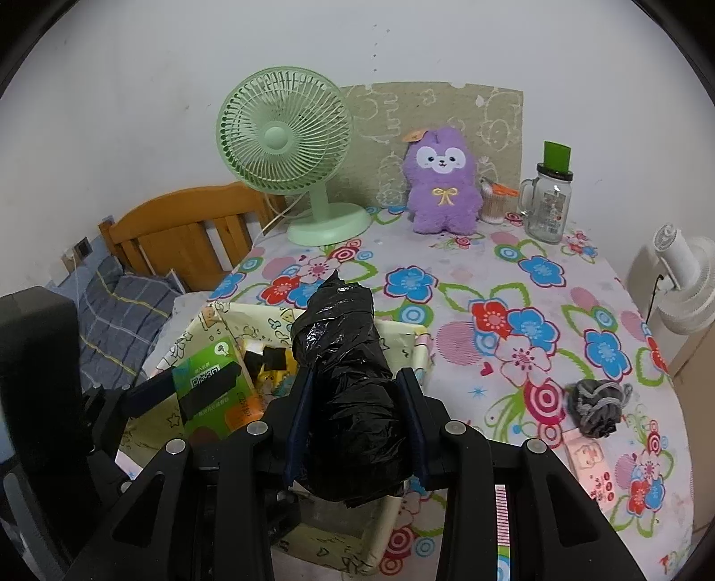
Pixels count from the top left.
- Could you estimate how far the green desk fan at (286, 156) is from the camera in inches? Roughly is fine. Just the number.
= 14
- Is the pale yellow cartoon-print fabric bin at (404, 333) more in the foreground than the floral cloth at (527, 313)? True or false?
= true
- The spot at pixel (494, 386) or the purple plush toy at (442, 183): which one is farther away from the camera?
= purple plush toy at (442, 183)
